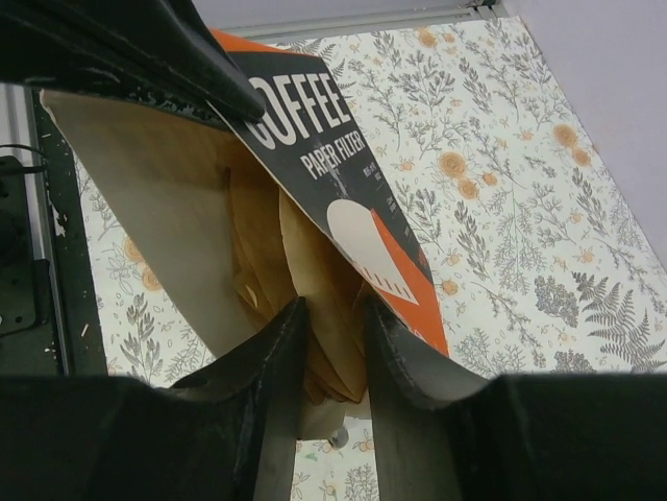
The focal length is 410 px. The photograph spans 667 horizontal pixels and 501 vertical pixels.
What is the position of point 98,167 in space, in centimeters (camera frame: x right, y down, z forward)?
(-7.5, -2.7, 12.7)

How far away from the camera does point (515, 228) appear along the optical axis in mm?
541

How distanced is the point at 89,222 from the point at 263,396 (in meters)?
0.467

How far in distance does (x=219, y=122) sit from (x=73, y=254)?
41.9 cm

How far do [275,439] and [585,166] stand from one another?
0.664 metres

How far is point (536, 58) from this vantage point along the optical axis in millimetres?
657

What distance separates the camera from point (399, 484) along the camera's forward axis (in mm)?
71

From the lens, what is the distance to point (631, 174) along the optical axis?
572 mm

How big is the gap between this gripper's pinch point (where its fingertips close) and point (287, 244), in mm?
29

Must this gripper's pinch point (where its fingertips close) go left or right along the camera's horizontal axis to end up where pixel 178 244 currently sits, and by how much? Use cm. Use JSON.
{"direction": "left", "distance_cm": 5.5}

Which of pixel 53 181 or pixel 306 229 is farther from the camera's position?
pixel 53 181

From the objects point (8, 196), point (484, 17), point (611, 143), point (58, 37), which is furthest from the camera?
point (484, 17)

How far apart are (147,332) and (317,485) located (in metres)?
0.232

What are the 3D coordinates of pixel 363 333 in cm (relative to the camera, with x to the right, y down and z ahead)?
(0.9, 2.8, 14.8)

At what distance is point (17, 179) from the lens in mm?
446

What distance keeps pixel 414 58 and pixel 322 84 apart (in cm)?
48.3

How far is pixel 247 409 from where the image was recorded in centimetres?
5.6

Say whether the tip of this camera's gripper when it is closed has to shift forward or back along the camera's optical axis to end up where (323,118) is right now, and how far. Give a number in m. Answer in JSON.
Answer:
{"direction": "forward", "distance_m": 0.031}

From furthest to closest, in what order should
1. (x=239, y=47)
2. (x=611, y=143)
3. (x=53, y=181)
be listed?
(x=611, y=143) > (x=53, y=181) > (x=239, y=47)

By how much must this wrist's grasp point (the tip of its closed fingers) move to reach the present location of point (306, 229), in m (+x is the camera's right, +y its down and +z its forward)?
(-0.010, -0.029, 0.003)

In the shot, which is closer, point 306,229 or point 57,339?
point 306,229

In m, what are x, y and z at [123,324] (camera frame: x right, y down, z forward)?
(-0.222, 0.072, 0.420)

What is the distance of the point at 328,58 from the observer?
1.917 feet

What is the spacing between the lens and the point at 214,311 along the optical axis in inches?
5.85

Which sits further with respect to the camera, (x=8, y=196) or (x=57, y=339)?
(x=8, y=196)

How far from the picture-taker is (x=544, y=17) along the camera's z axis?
2.100 ft

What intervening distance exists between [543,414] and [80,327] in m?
0.483
